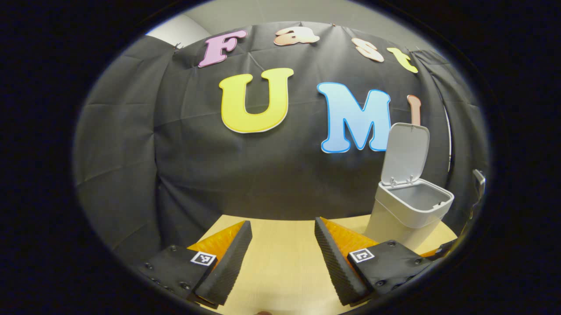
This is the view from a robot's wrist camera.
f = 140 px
Between the spot at <236, 207> and the spot at <310, 98>, the nearer to the camera turns out to be the spot at <310, 98>.
Between the spot at <393, 169> and the spot at <297, 148>, the nearer to the camera turns out to be the spot at <393, 169>.
Seen from the camera, the spot at <298, 98> lies at a depth of 54.8 cm.
The depth of the spot at <255, 134> is 57.6 cm.
In camera coordinates, the spot at <220, 106> has a depth of 56.8 cm.
